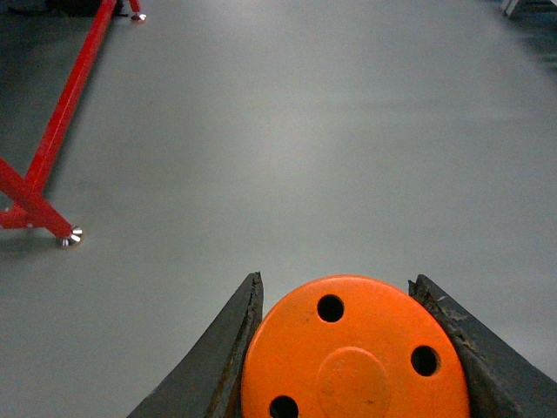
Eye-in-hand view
From this vantage point, how far off is the orange cap @ (356, 356)? Tell me briefly. Answer: Close to 7.1 centimeters.
Which one is farther, camera-wise: the surface at (128, 23) or the surface at (410, 347)? Tell me briefly. Answer: The surface at (128, 23), by depth.
What distance is the surface at (367, 400) from the camera at? Tell me briefly. Answer: Close to 6.8 centimeters.
Let me know the depth of the surface at (363, 400). Tell me briefly. Answer: Its depth is about 6.8 centimeters.
